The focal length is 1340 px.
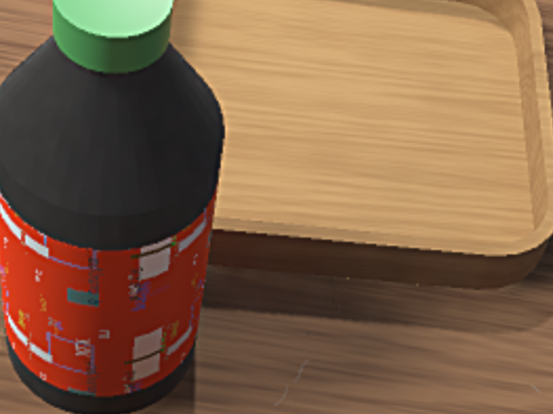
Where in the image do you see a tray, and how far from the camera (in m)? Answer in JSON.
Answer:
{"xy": [369, 108], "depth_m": 0.552}

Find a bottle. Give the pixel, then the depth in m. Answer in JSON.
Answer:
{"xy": [104, 194], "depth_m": 0.363}

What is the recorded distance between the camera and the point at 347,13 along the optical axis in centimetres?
58.3

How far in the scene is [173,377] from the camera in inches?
18.00

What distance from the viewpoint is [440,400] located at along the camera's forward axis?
47.5 centimetres

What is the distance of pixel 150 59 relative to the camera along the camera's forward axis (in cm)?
34.9
